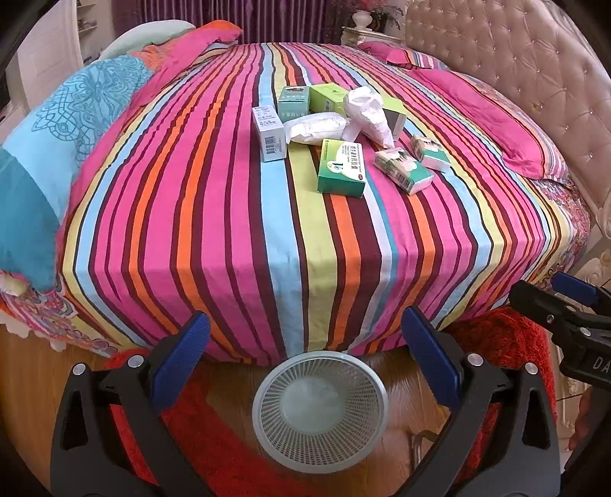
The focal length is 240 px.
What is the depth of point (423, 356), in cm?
8.3
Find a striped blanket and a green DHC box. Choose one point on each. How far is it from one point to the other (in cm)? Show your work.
Striped blanket: pixel (183, 223), depth ≈ 23.6 cm
Green DHC box: pixel (342, 164), depth ≈ 25.7 cm
Gap across the image ≈ 19.2 cm
Depth gap = 25.7 - 23.6 = 2.1 cm
Distance = √(gap across the image² + depth gap²) = √(19.2² + 2.1²) = 19.3 cm
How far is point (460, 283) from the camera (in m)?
0.291
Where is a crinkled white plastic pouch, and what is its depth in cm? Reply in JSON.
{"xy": [308, 130], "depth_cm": 27.7}
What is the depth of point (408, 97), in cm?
52.6
